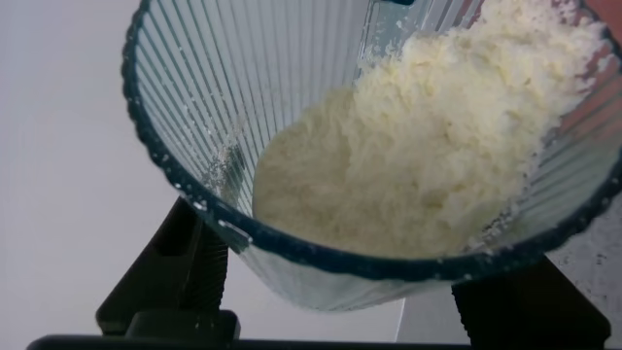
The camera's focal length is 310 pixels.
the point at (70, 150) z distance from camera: 0.437 m.
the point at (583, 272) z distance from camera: 0.192 m.
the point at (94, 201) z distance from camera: 0.462 m.
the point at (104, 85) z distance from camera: 0.418 m.
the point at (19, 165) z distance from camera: 0.435 m.
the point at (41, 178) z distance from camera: 0.443 m.
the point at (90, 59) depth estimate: 0.407 m.
